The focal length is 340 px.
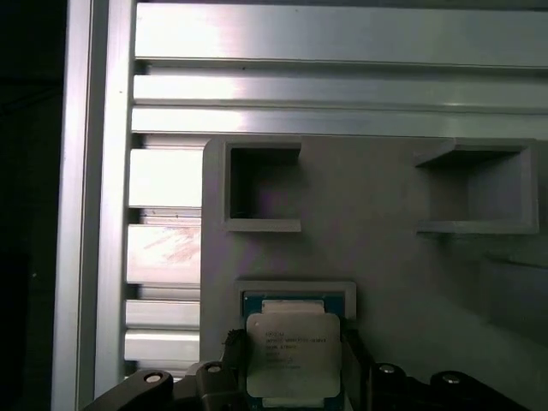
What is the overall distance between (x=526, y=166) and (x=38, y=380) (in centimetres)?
129.5

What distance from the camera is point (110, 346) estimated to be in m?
0.18

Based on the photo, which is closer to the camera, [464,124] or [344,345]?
[344,345]

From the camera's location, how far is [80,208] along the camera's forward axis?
178 mm

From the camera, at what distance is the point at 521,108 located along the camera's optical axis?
179mm

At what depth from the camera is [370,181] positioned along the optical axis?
0.565 feet

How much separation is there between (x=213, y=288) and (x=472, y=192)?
0.14 metres

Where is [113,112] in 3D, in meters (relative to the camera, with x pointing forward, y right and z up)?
(0.181, -0.085, 0.052)

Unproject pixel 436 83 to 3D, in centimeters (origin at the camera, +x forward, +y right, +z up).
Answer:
(18.0, 8.8, 6.8)

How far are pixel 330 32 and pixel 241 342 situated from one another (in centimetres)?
16.2

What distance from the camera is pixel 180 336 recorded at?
0.18m

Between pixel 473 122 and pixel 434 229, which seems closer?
pixel 434 229

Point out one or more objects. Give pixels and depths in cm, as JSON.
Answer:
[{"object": "cpu", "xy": [292, 341], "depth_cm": 15.1}]

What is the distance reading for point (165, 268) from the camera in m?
0.18

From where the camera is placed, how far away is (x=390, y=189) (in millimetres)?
172

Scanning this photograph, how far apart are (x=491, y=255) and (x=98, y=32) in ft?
0.78

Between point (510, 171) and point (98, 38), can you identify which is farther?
point (98, 38)

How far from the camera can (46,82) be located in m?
1.01
